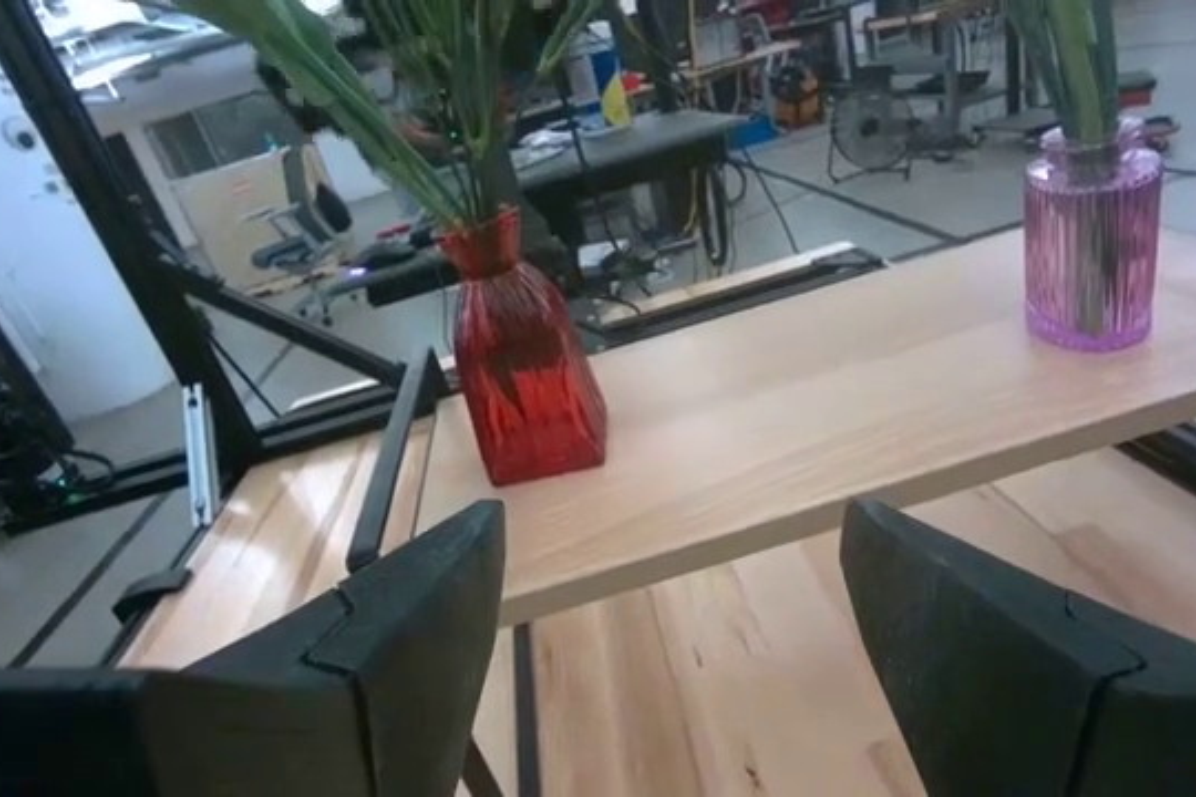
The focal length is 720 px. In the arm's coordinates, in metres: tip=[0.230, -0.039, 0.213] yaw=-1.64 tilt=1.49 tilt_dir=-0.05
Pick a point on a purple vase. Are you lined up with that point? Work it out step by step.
Purple vase: at (1095, 180)
Spot straight below the gripper: below the picture
Offset right in the picture ≈ 0.173 m
Offset up in the picture ≈ 0.188 m
Picture right, in the arm's axes = (cos(yaw), sin(yaw)) = (cos(-1.64), sin(-1.64)) = (-0.069, -0.998)
Picture up, in the arm's axes = (-sin(yaw), cos(yaw)) = (0.998, -0.069)
Move = offset right * picture right + offset up * picture up = 0.173 * (-0.069, -0.998) + 0.188 * (0.998, -0.069) = (0.176, -0.186) m
New position = tip + move = (0.230, -0.039) + (0.176, -0.186) = (0.406, -0.225) m
Length of the move = sqrt(0.176^2 + (-0.186)^2) = 0.256 m
Lined up (within 0.02 m)? 0.256 >= 0.02, so no
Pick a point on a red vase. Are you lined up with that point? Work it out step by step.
Red vase: at (532, 397)
Spot straight below the gripper: below the picture
Offset right in the picture ≈ -0.056 m
Offset up in the picture ≈ 0.180 m
Picture right, in the arm's axes = (cos(yaw), sin(yaw)) = (cos(-1.64), sin(-1.64)) = (-0.069, -0.998)
Picture up, in the arm's axes = (-sin(yaw), cos(yaw)) = (0.998, -0.069)
Move = offset right * picture right + offset up * picture up = -0.056 * (-0.069, -0.998) + 0.180 * (0.998, -0.069) = (0.184, 0.043) m
New position = tip + move = (0.230, -0.039) + (0.184, 0.043) = (0.414, 0.004) m
Length of the move = sqrt(0.184^2 + 0.043^2) = 0.189 m
Lined up (within 0.02 m)? 0.189 >= 0.02, so no
